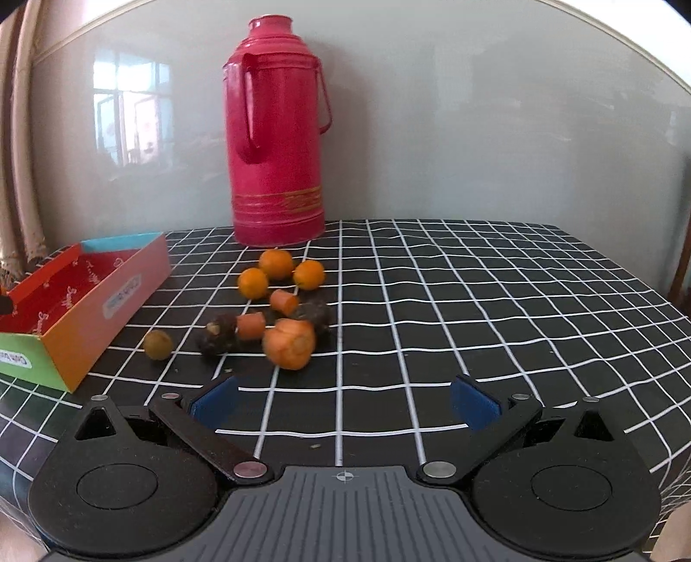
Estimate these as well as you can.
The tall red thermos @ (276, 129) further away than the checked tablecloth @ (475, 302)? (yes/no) yes
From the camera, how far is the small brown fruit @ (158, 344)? approximately 224 millimeters
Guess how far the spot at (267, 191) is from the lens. approximately 424 millimeters
